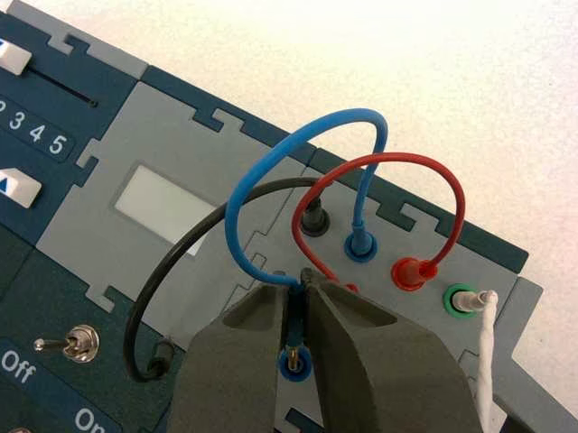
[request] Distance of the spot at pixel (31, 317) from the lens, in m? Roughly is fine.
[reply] It's 0.18 metres away.
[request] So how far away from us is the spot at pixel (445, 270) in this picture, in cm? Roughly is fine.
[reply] Approximately 16 centimetres.
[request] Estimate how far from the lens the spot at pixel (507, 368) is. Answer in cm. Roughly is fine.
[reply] Around 15 centimetres.
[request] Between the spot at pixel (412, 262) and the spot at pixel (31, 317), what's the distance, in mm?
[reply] The distance is about 177 millimetres.
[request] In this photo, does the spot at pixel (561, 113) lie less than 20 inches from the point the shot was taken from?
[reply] yes
